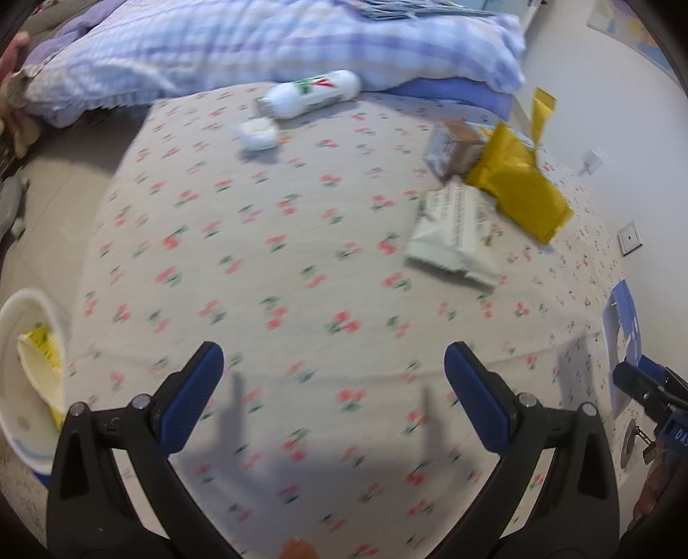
distance the yellow bag located at (521, 184) to the white wrapper located at (455, 234) (inches)	3.7
more distant: the spot at (474, 93) or the white bottle located at (312, 92)	spot at (474, 93)
distance between the small brown-topped carton located at (455, 147) and the white bottle located at (312, 92) (inches)	5.5
nearest pick (the small brown-topped carton located at (455, 147), the spot at (394, 101))	small brown-topped carton located at (455, 147)
farther from viewpoint the yellow bag located at (521, 184) vs the spot at (330, 314)	yellow bag located at (521, 184)
front-most of the spot at (248, 284), the spot at (282, 151)	spot at (248, 284)
distance from the spot at (248, 284) to the spot at (330, 314) (inches)	2.1
depth reading for the white wrapper located at (455, 234) (inches)	6.9
